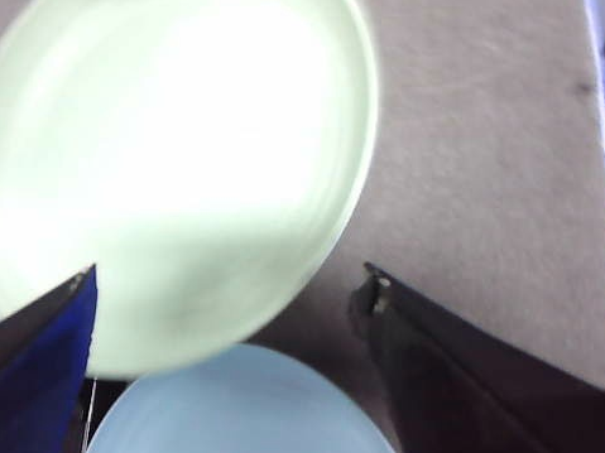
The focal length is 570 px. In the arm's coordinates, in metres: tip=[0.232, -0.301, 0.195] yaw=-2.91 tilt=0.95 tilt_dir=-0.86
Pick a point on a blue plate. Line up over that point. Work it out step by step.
Blue plate: at (239, 414)
Spot straight below the gripper: (441, 366)
Error right in the picture ≈ -0.110 m
Error up in the picture ≈ -0.017 m
Picture right, in the arm's axes = (cos(yaw), sin(yaw)) = (cos(-2.91), sin(-2.91)) = (-0.973, -0.230)
Picture up, in the arm's axes = (-sin(yaw), cos(yaw)) = (0.230, -0.973)
Move = error right × picture right + error up × picture up = -0.110 × (-0.973, -0.230) + (-0.017) × (0.230, -0.973) = (0.103, 0.042) m
Goal = tip + move = (0.232, -0.301) + (0.103, 0.042) = (0.335, -0.259) m
Length of the move = √(0.103² + 0.042²) = 0.111 m
Lined up before the move (within 0.02 m)? 0.111 ≥ 0.02, so no
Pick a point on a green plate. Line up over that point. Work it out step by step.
Green plate: at (171, 135)
Spot straight below the gripper: (441, 366)
Error right in the picture ≈ -0.082 m
Error up in the picture ≈ 0.101 m
Picture right, in the arm's axes = (cos(yaw), sin(yaw)) = (cos(-2.91), sin(-2.91)) = (-0.973, -0.230)
Picture up, in the arm's axes = (-sin(yaw), cos(yaw)) = (0.230, -0.973)
Move = error right × picture right + error up × picture up = -0.082 × (-0.973, -0.230) + 0.101 × (0.230, -0.973) = (0.103, -0.079) m
Goal = tip + move = (0.232, -0.301) + (0.103, -0.079) = (0.335, -0.380) m
Length of the move = √(0.103² + (-0.079)²) = 0.130 m
Lined up before the move (within 0.02 m)? 0.130 ≥ 0.02, so no
